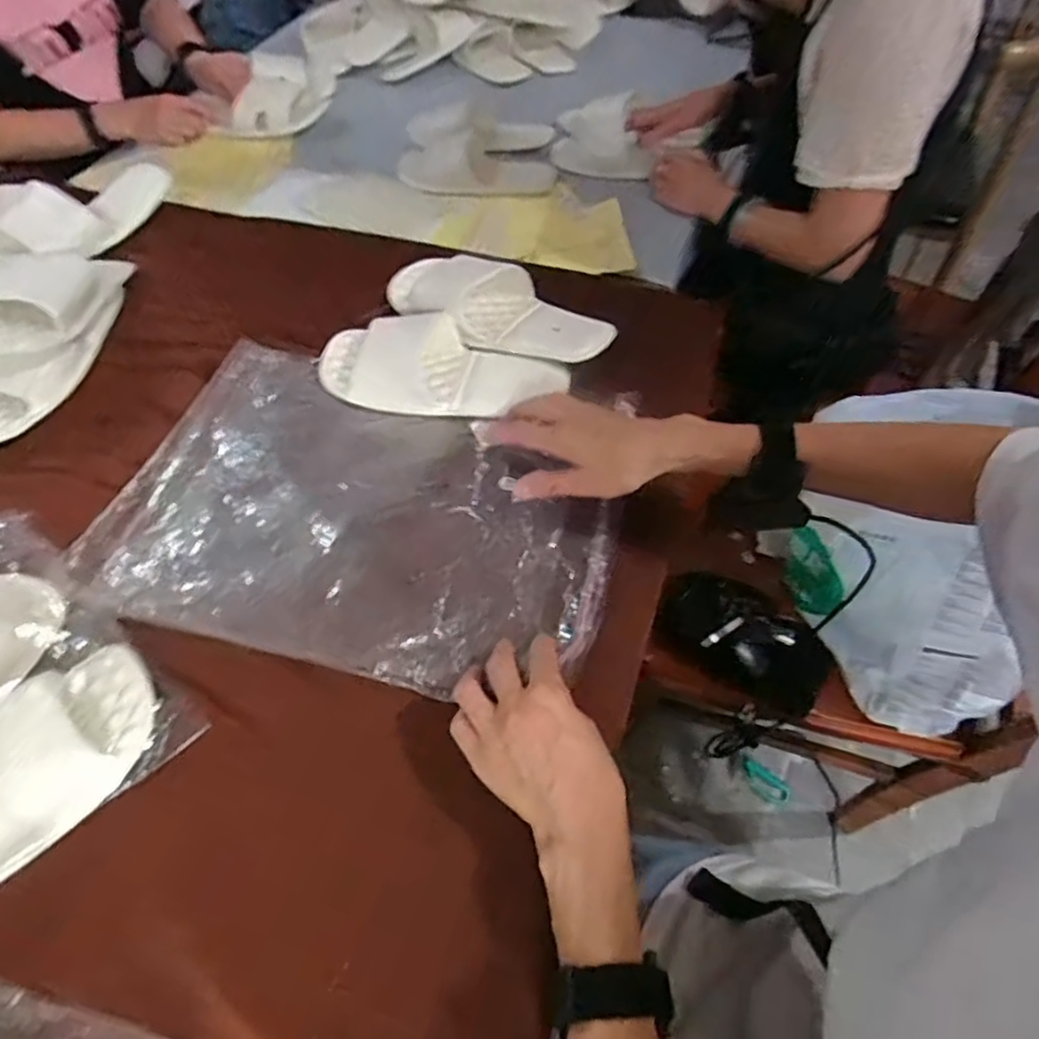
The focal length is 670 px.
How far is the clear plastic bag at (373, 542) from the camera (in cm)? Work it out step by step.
Opposite edges: (111, 500), (597, 626)
True span ~ 40.5 cm
Span in the image = sqrt((597 - 111)**2 + (626 - 500)**2) = 502 px
Distance = focal length * true span / span in the image = 670 * 40.5 / 502 = 54.1 cm
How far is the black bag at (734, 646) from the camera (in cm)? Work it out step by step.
Opposite edges: (664, 586), (819, 692)
True span ~ 22.9 cm
Span in the image = sqrt((819 - 664)**2 + (692 - 586)**2) = 188 px
Distance = focal length * true span / span in the image = 670 * 22.9 / 188 = 81.6 cm
